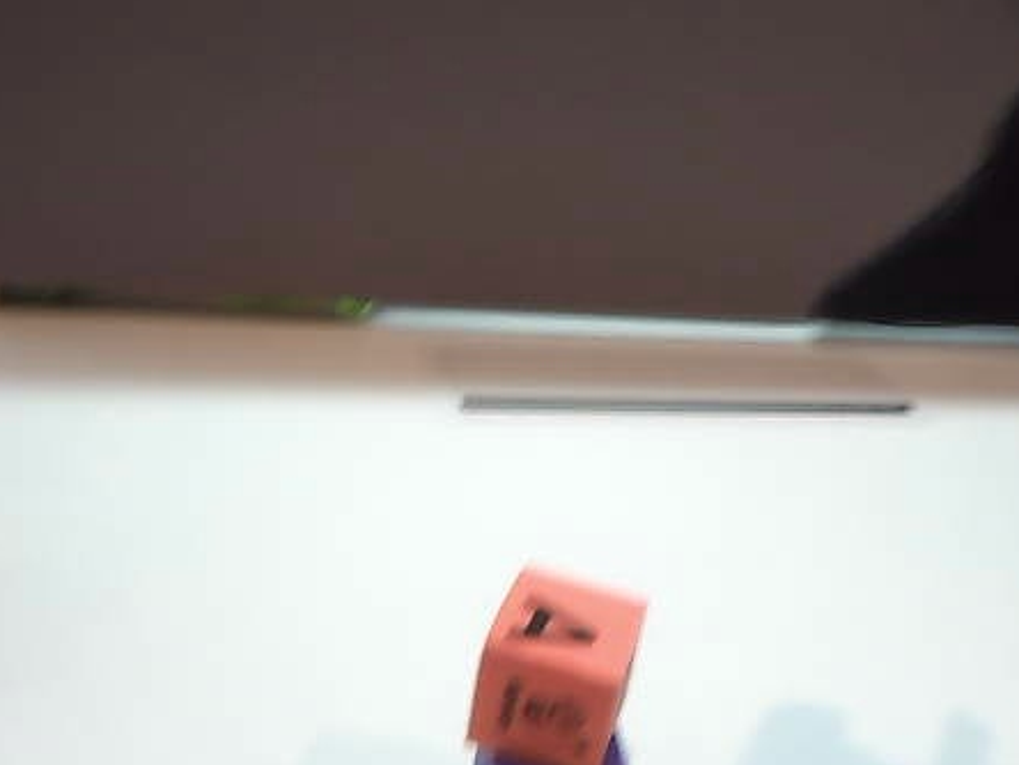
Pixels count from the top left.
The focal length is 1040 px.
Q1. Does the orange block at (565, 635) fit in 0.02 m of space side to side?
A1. No.

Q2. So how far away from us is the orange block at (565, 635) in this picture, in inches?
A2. Roughly 14.5 in from the viewpoint.

